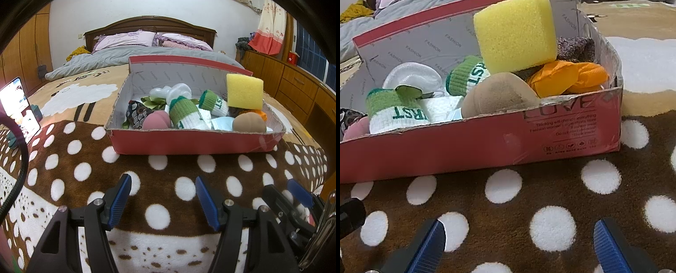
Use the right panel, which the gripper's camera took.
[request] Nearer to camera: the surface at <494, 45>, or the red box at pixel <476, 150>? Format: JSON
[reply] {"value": "red box at pixel <476, 150>"}
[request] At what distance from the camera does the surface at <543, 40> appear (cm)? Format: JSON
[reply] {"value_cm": 18.9}
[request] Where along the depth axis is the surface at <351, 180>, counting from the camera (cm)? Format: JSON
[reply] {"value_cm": 21.8}
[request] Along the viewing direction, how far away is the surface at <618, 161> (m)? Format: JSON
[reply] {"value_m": 0.175}
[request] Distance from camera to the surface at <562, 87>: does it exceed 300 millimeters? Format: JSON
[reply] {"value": false}
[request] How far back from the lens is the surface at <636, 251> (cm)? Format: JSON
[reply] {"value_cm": 8.1}
